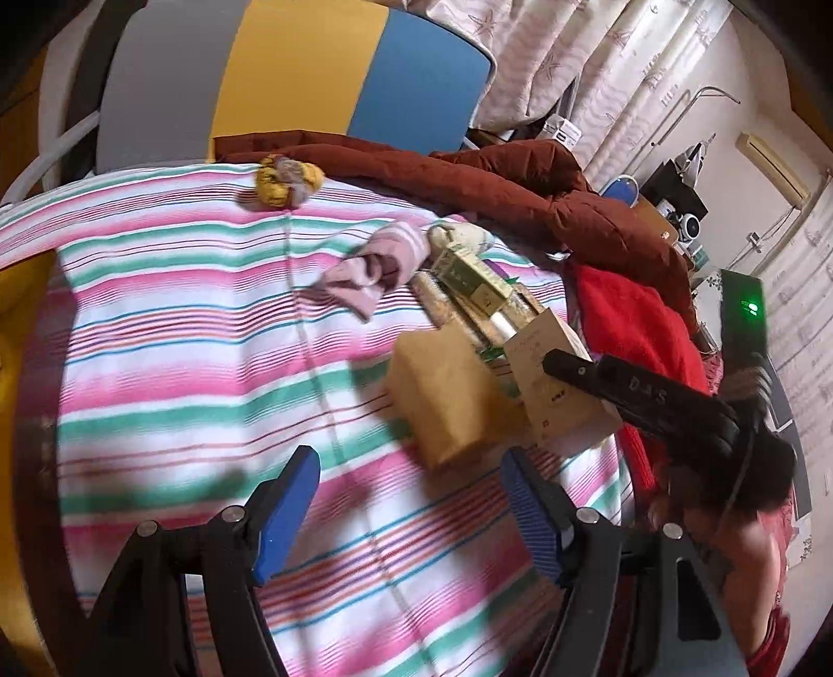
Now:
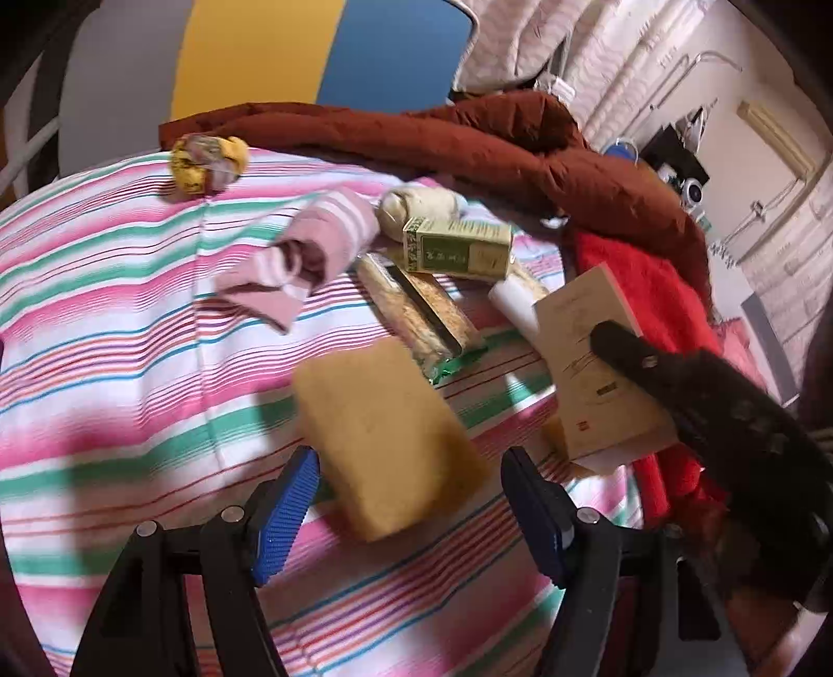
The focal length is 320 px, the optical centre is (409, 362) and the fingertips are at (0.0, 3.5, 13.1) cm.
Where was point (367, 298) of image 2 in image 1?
[421, 305]
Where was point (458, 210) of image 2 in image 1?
[486, 243]
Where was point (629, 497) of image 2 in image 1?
[620, 470]
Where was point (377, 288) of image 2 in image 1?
[430, 297]
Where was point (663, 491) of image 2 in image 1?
[649, 467]
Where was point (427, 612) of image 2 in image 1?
[474, 534]
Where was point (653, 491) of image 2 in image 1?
[640, 464]
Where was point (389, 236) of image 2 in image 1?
[431, 260]
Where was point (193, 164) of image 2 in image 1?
[279, 181]
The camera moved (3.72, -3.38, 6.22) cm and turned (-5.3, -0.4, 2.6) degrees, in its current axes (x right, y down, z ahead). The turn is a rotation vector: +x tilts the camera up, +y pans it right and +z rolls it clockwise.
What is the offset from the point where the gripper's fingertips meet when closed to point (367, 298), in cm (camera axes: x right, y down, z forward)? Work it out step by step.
In image 1: (421, 305)
Lens distortion: small
Corrected for the turn = (421, 305) rotated by (5.3, 0.4, -2.6) degrees = (420, 273)
Shift in x = 420 - 367 = 53 px
Pixels from centre = 420 - 409 = 11 px
Depth = (focal length * move right - pixels from centre * move ahead) / shift = (320 * 3.72 - 11 * 6.22) / 53 = (1190.4 - 68.42) / 53 = 1121.98 / 53 = 21.2 cm
Right of the camera = (x - centre x) * depth / focal length = (367 - 409) * 21.2 / 320 = -2.8 cm
Down from the camera = (y - centre y) * depth / focal length = (298 - 362) * 21.2 / 320 = -4.2 cm
Offset = (right, down, depth) - fingertips = (-2.8, -4.2, 21.2) - (0.0, 3.5, 13.1) = (-2.8, -7.7, 8.1) cm
If I closed now, would that point be between the fingertips? no
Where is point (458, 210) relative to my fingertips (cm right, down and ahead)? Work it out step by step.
In image 1: (486, 243)
Lens distortion: too large to triangulate
Depth by eye: about 24.2 cm
Right of the camera: about 4.1 cm
Down from the camera: about -12.6 cm
Offset = (right, down, depth) - fingertips = (4.1, -12.6, 24.2) - (0.0, 3.5, 13.1) = (4.1, -16.1, 11.1) cm
If I closed now, would that point be between the fingertips? no
